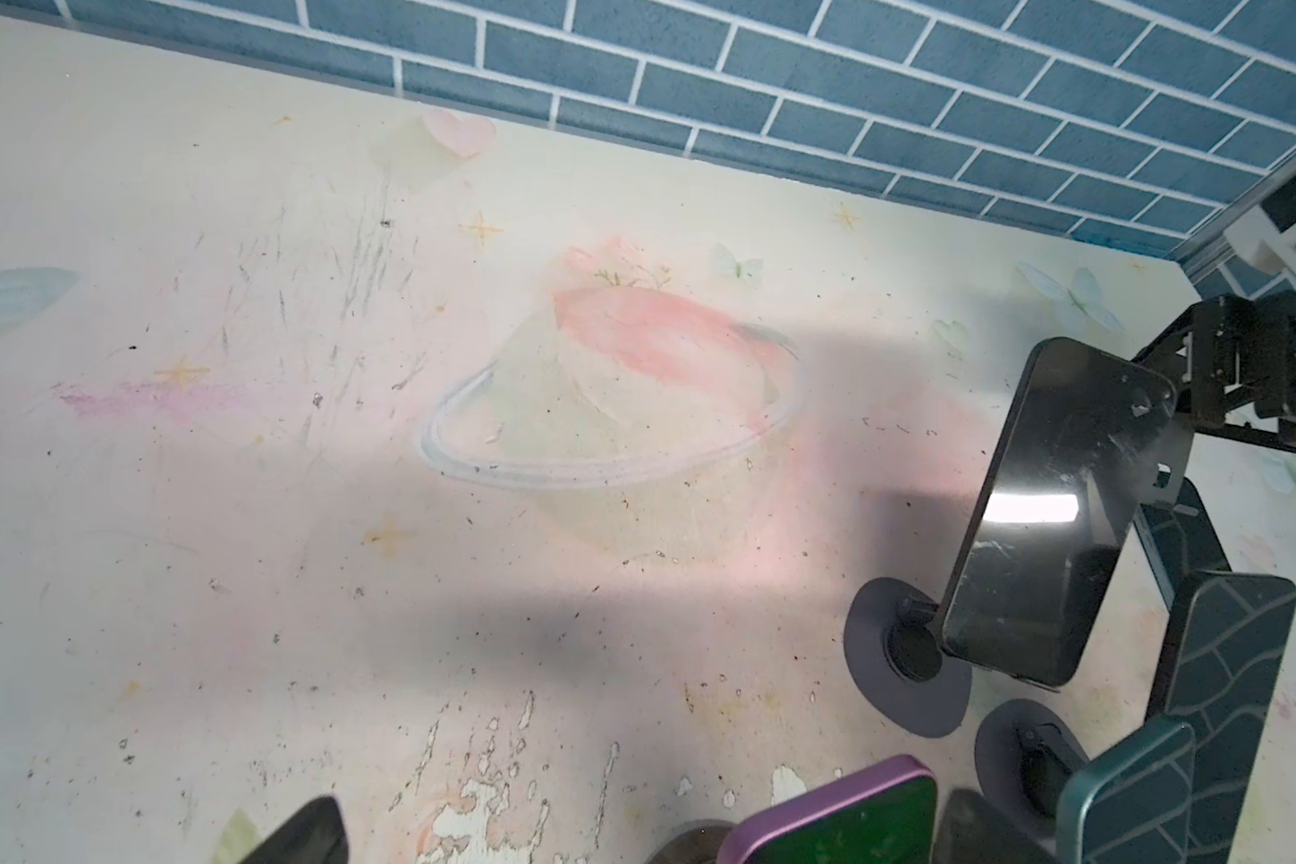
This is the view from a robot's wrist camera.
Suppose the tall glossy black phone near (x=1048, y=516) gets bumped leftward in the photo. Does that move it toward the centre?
yes
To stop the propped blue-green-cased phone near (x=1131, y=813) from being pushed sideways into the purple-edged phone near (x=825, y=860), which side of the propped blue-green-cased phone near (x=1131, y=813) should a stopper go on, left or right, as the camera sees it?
left
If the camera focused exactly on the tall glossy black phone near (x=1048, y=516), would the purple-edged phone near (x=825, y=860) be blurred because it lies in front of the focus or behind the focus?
in front of the focus
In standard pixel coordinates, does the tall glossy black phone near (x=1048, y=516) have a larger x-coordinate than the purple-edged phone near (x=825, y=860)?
yes
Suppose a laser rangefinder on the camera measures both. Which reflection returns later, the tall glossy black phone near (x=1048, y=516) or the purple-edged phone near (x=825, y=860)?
the tall glossy black phone
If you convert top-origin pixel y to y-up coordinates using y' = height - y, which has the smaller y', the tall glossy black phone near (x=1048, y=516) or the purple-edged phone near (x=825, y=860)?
the purple-edged phone
